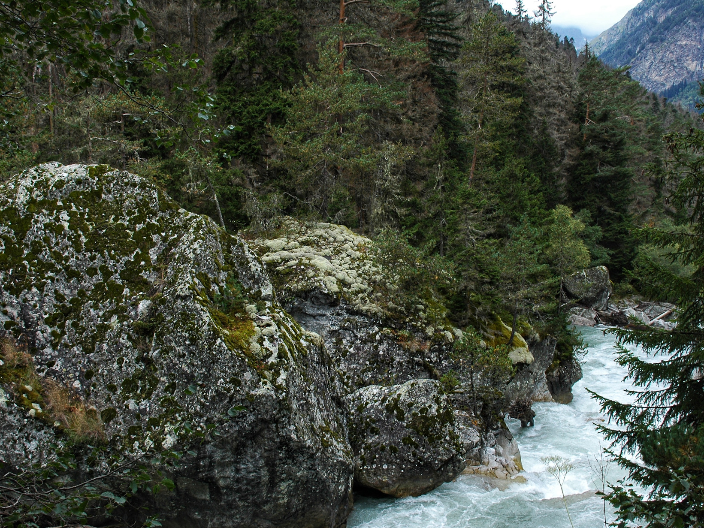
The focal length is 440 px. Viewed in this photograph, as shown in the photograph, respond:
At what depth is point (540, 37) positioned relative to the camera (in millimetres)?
51444

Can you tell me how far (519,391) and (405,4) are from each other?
16.1 metres

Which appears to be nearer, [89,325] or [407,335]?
[89,325]

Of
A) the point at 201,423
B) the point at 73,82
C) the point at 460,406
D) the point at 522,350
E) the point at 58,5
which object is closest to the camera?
the point at 58,5

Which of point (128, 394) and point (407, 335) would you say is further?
point (407, 335)

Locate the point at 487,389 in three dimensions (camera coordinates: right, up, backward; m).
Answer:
(3.78, -3.48, -11.96)

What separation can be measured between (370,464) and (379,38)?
55.4 feet

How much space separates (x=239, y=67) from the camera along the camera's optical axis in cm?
1829

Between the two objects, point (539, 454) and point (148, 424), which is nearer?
point (148, 424)

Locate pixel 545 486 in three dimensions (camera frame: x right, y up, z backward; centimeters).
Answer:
(458, -525, -1010)

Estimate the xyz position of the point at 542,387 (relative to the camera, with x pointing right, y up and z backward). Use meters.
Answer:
(7.25, -4.70, -16.27)

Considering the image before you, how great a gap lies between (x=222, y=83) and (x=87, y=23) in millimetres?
17240

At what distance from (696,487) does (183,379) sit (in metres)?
6.18

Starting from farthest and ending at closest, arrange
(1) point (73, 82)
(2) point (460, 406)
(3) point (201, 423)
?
1. (2) point (460, 406)
2. (3) point (201, 423)
3. (1) point (73, 82)

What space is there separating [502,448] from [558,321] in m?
7.84

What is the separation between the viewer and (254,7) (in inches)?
713

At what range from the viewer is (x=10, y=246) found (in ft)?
22.2

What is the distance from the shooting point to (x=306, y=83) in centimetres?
1776

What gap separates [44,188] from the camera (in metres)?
7.28

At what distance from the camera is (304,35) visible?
68.2 feet

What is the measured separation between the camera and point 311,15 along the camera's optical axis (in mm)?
20937

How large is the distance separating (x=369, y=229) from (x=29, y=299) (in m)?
13.9

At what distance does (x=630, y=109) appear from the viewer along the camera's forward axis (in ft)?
133
